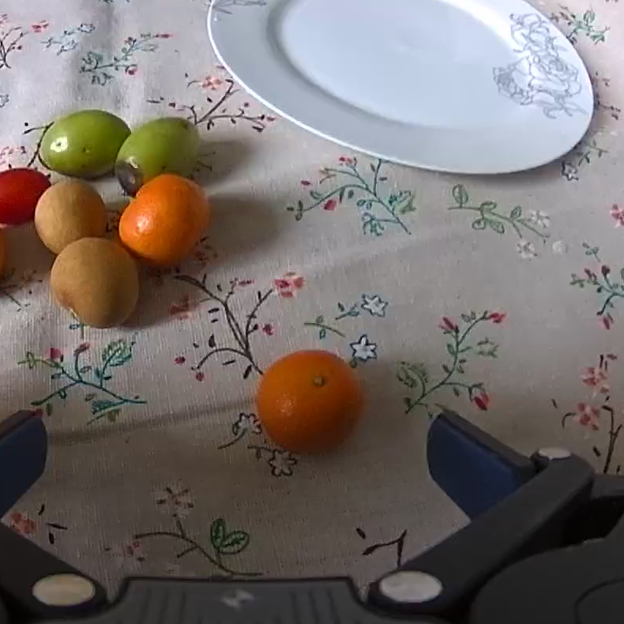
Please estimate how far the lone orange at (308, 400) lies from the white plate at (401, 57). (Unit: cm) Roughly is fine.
20 cm
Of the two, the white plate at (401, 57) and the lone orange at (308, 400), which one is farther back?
the white plate
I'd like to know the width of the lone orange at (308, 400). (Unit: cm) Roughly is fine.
3 cm
